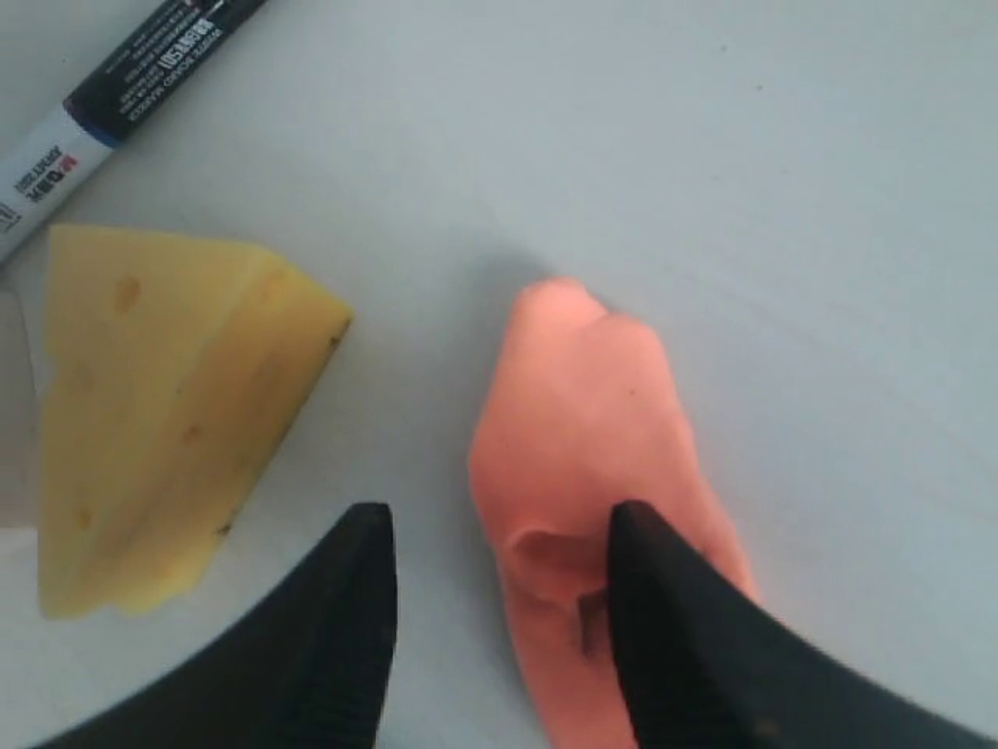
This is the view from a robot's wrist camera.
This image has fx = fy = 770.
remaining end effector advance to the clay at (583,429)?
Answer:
Estimated 1.8 cm.
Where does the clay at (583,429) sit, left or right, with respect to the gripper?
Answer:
Looks like right.
